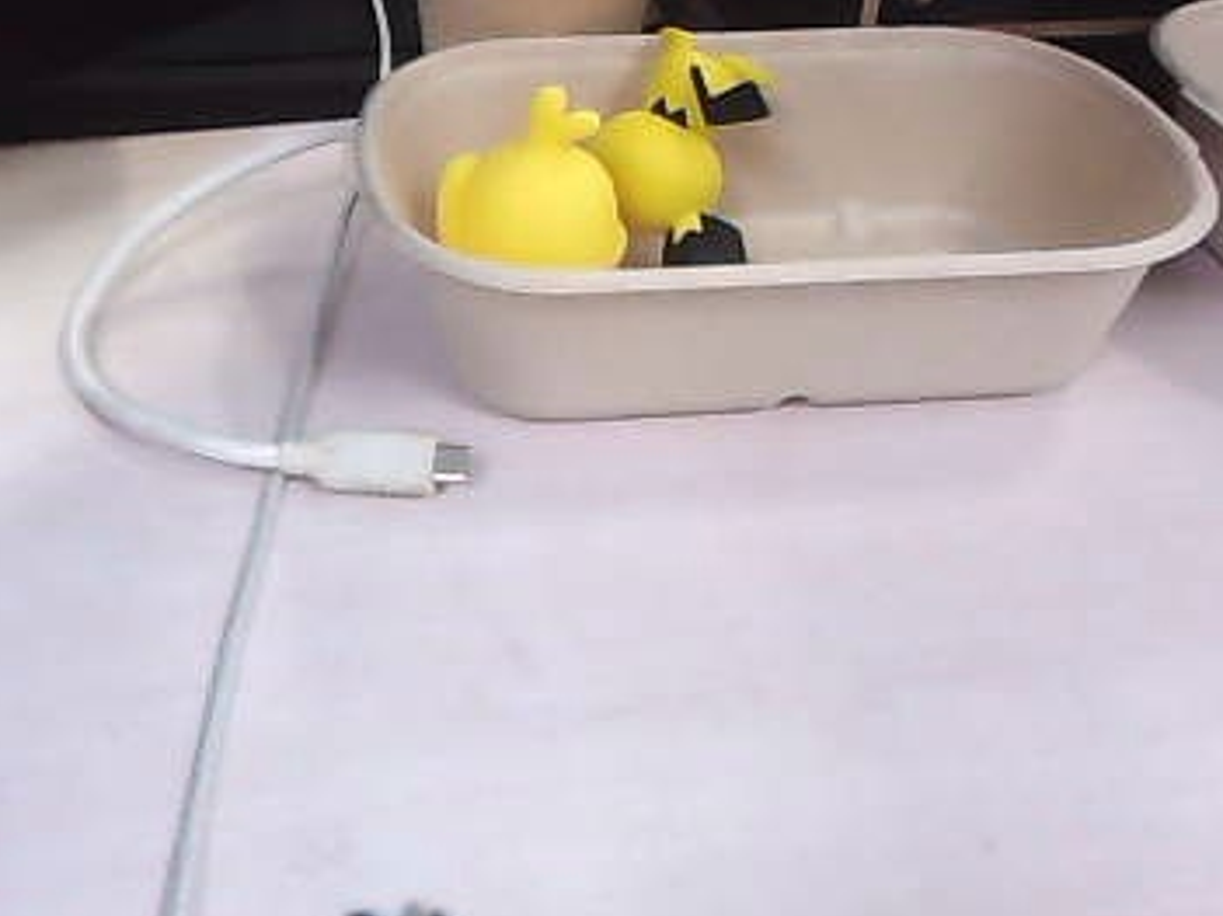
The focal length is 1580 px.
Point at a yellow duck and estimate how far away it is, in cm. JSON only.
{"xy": [524, 200], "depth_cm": 33.1}
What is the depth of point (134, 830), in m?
0.255
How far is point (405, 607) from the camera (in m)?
0.296
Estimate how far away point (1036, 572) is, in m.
0.309
